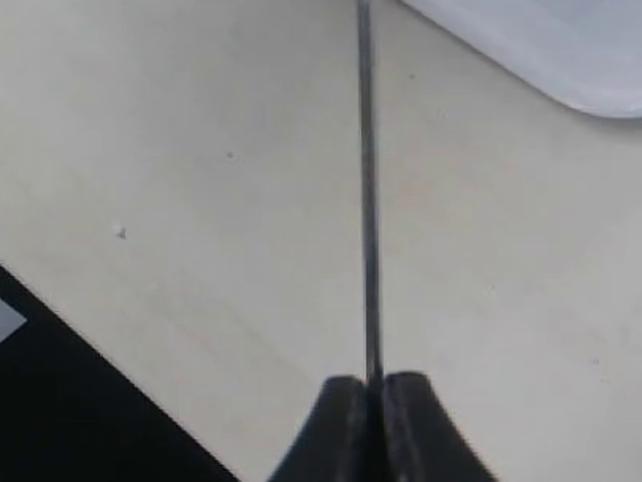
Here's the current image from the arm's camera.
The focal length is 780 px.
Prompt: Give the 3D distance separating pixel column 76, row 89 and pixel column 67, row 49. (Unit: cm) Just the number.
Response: 1.2

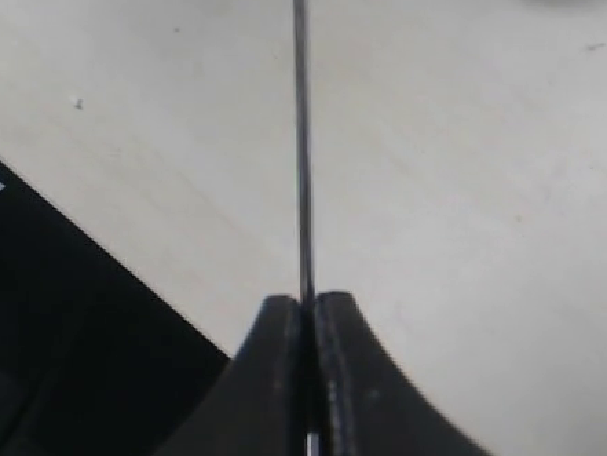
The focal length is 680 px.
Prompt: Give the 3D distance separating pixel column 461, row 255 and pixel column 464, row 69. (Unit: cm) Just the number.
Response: 6.0

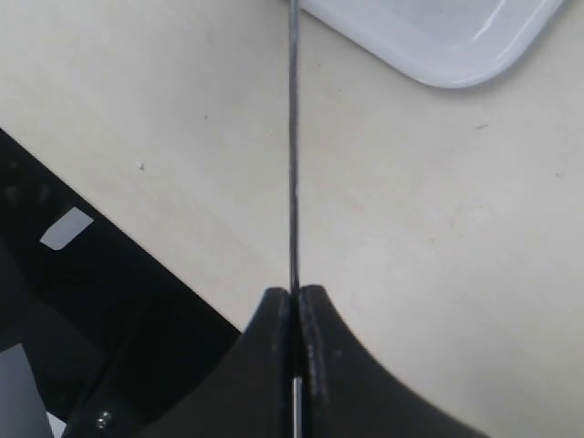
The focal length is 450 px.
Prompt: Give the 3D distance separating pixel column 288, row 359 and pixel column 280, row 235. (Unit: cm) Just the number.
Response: 13.5

